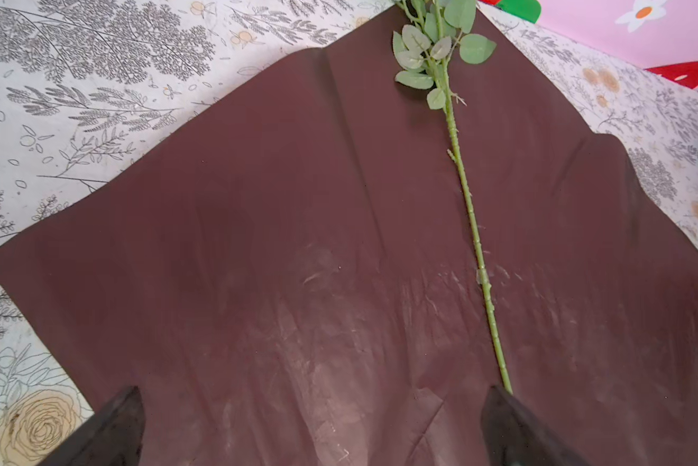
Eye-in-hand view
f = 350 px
<question>Estimate how much forward motion is left before the fingertips draw even with the green stem @ (451, 121).</question>
<answer>29.7 centimeters.</answer>
<question>Estimate how much forward motion is left before the fingertips draw even with the dark red wrapping paper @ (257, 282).</question>
<answer>14.0 centimeters.</answer>
<question>teleop check: sideways distance from claw to the green stem @ (451, 121)?</question>
<answer>Right 14.4 centimeters.</answer>
